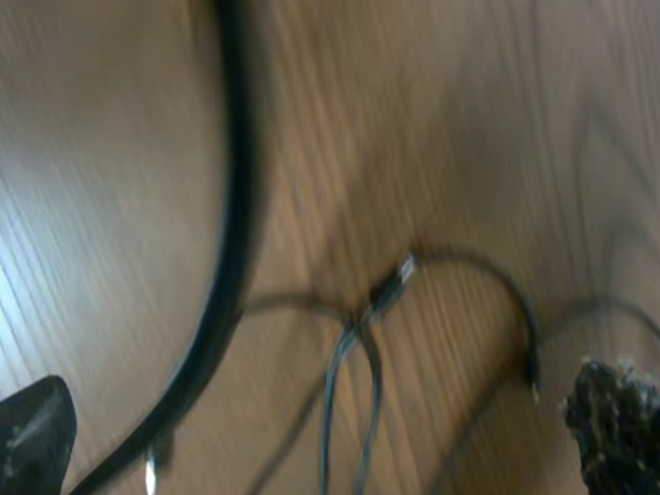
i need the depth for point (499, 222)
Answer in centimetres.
Looks like 35.9 centimetres.
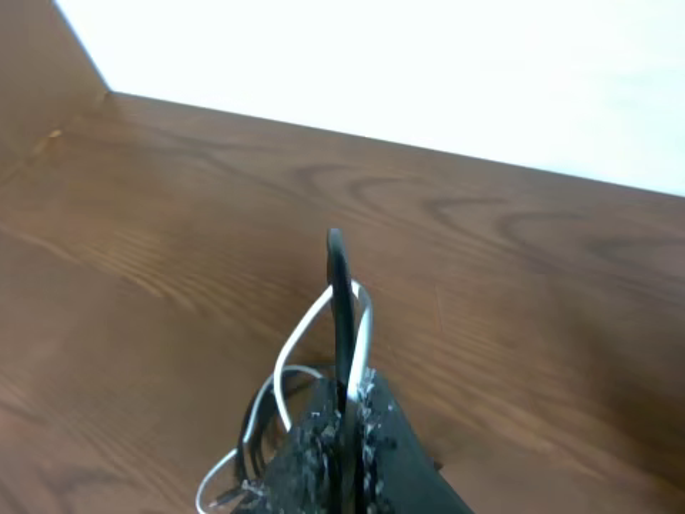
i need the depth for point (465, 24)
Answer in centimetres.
Looks like 50.9 centimetres.
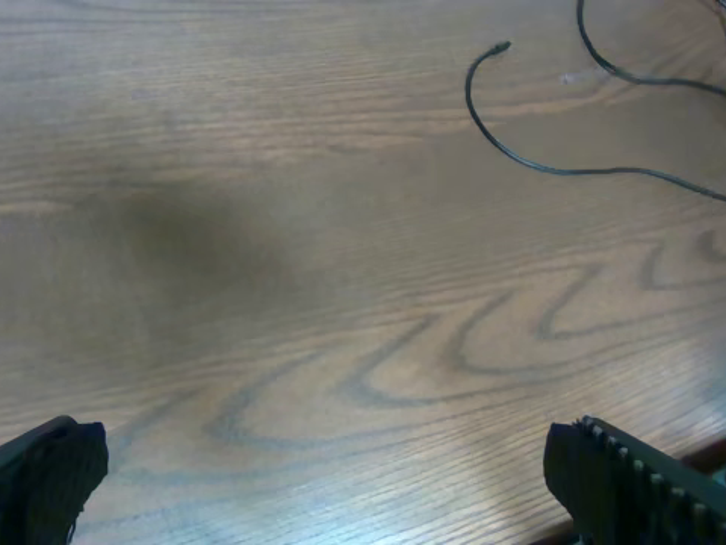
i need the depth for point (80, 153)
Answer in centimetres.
Looks like 42.7 centimetres.
